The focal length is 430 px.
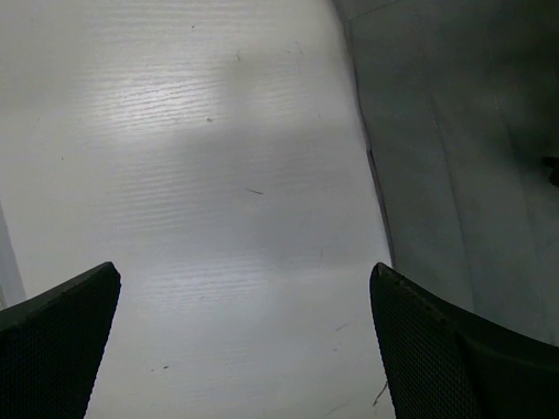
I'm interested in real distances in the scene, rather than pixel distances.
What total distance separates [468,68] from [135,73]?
0.22 m

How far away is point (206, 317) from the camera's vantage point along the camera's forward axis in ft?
1.06

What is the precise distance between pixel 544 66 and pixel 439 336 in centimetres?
28.2

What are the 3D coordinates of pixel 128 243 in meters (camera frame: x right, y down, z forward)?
(-0.107, 0.024, 0.302)

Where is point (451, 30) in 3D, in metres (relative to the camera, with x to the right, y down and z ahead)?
(0.112, -0.117, 0.289)

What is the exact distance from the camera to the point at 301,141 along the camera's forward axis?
0.976 ft

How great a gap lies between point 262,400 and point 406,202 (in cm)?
19.4

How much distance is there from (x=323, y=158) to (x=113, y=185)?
14.6cm

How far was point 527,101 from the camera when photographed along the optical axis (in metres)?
0.30

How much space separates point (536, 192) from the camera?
32.1 centimetres

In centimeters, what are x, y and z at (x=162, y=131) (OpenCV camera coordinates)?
(-7.8, -5.2, 28.6)

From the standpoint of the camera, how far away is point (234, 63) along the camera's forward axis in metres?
0.28

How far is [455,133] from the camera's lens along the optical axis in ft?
1.00

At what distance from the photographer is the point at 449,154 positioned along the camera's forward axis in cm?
30.9

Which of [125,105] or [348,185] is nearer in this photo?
[125,105]

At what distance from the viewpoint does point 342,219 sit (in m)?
0.32

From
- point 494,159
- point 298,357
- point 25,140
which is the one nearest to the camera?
point 25,140

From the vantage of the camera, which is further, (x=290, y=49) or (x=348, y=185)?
(x=348, y=185)

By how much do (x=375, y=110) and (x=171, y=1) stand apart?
0.487ft

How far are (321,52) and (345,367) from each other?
239mm

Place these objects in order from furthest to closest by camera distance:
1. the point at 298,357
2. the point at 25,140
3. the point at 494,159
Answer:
the point at 298,357 → the point at 494,159 → the point at 25,140

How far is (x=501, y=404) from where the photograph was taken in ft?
0.22

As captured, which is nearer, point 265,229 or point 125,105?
point 125,105
